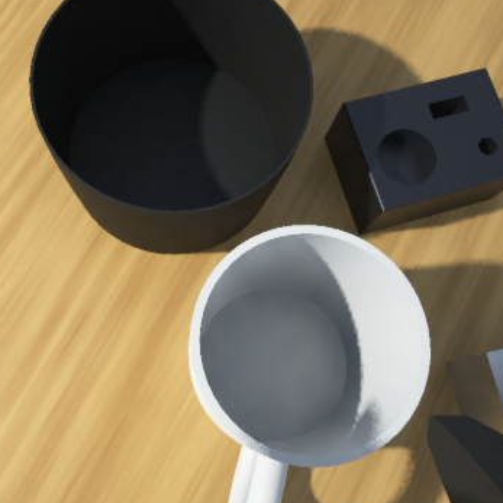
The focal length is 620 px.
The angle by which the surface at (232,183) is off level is 0°.
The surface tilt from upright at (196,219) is 1°.
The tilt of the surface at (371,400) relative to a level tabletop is 88°.
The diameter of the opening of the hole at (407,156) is 2.4 cm.
